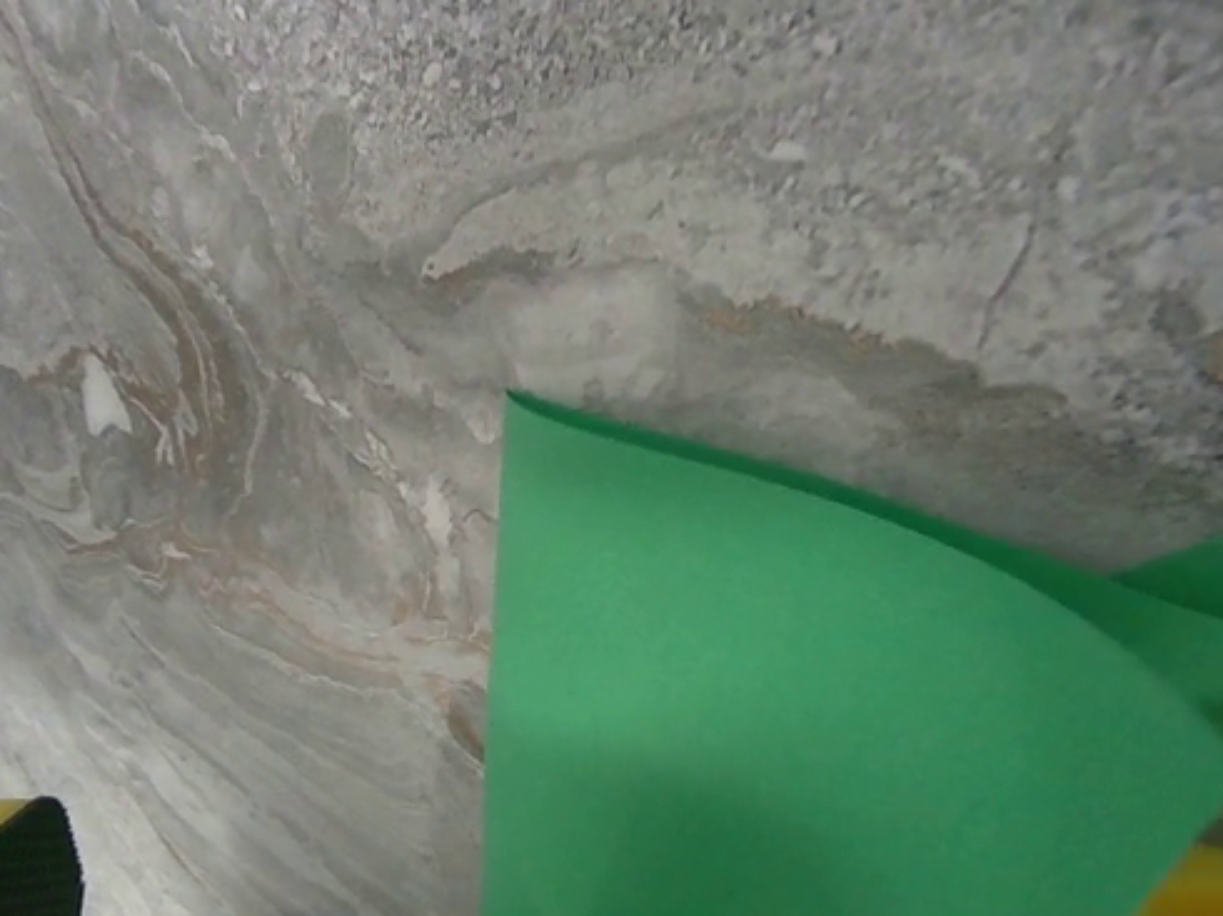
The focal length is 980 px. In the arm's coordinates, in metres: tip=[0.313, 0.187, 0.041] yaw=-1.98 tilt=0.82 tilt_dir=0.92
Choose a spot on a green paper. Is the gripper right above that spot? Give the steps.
Green paper: pixel (832, 792)
Where the gripper would land: (643, 740)
Offset right in the image ≈ 0.023 m
Offset up in the image ≈ 0.005 m, ignoring height (the point only appears below the landing spot because of the viewpoint)
Image right, in the arm's axes = (cos(yaw), sin(yaw)) = (cos(-1.98), sin(-1.98)) = (-0.398, -0.917)
Image up, in the arm's axes = (-sin(yaw), cos(yaw)) = (0.917, -0.398)
Move = offset right × image right + offset up × image up = 0.023 × (-0.398, -0.917) + 0.005 × (0.917, -0.398) = (-0.005, -0.023) m
Goal = tip + move = (0.313, 0.187) + (-0.005, -0.023) = (0.308, 0.164) m
Distance to move = √((-0.005)² + (-0.023)²) = 0.024 m
Lined up (within 0.02 m)? 0.024 ≥ 0.02, so no
